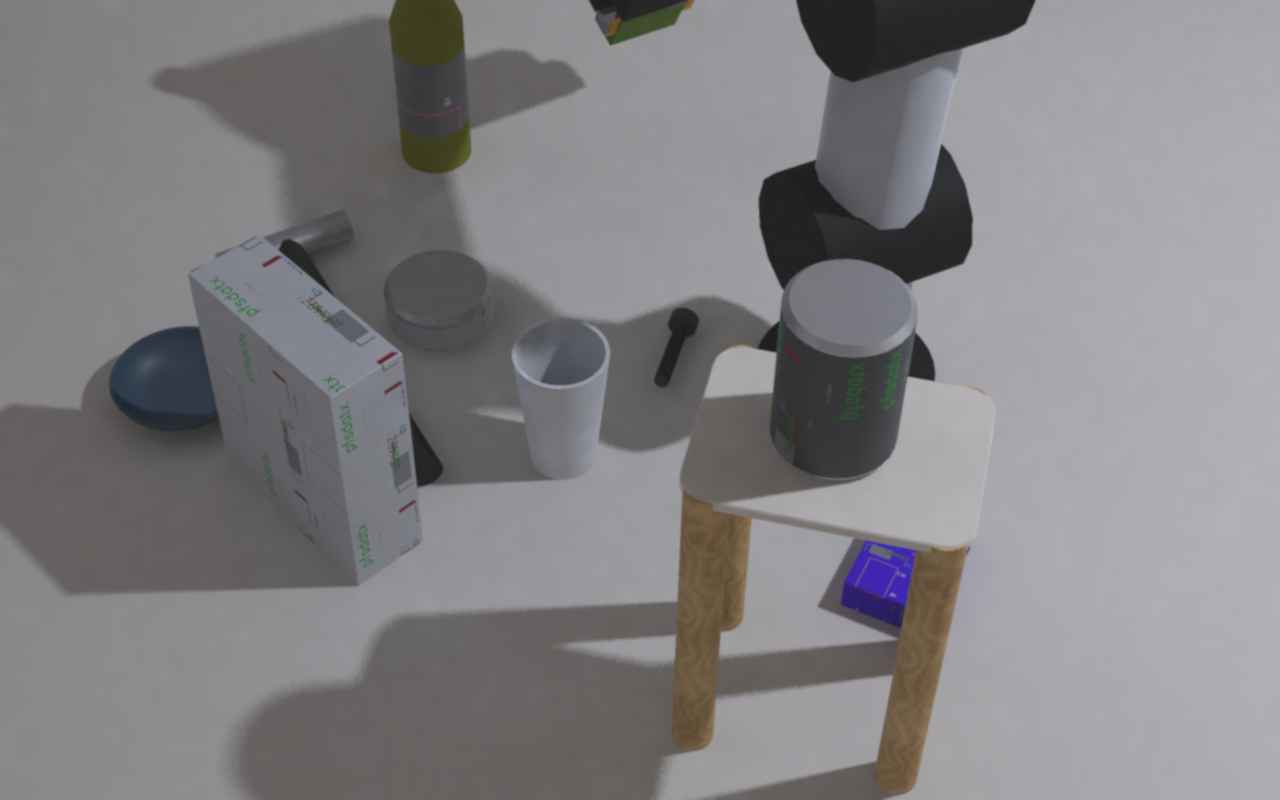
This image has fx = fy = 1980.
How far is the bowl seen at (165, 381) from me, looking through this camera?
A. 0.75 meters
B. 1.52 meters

B.

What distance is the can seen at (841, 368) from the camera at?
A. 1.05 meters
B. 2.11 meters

A.

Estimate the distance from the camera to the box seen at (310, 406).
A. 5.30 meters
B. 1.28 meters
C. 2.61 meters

B.

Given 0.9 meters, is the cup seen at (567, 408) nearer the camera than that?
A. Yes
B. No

B.

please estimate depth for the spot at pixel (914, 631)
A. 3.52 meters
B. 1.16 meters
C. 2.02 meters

B.

